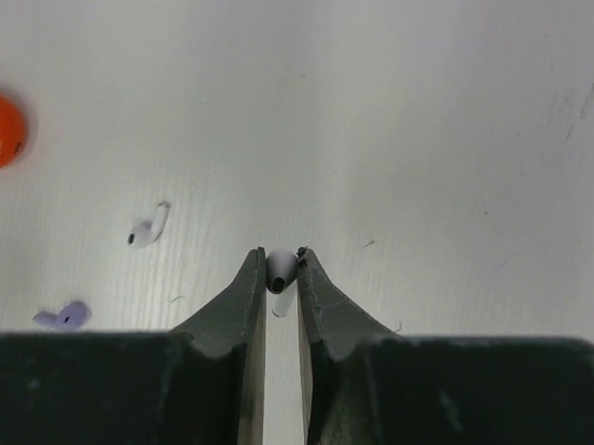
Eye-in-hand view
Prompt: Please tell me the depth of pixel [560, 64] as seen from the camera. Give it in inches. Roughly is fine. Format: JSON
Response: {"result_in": 10}

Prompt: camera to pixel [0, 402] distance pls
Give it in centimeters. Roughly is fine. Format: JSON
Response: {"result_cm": 3}

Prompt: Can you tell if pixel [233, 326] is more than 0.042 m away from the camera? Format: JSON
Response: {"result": true}

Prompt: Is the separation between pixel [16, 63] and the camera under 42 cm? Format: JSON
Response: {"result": true}

